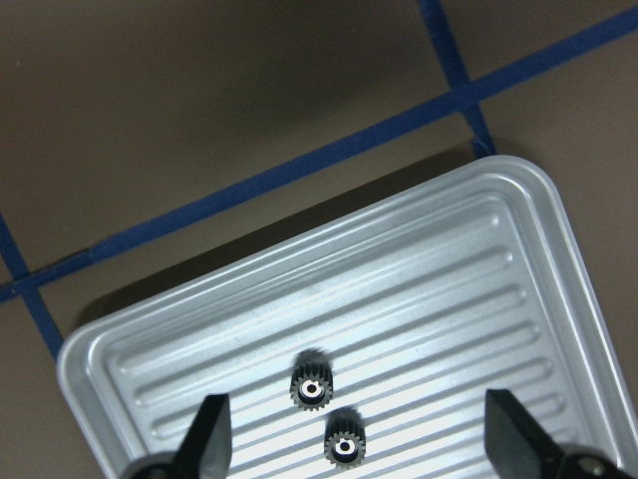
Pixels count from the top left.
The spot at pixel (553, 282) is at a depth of 8.9 inches.
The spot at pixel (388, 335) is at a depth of 9.3 inches.
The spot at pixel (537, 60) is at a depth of 8.5 inches.
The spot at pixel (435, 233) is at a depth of 9.0 inches.
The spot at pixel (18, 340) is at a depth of 9.8 inches.
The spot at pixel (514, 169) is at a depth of 8.5 inches.
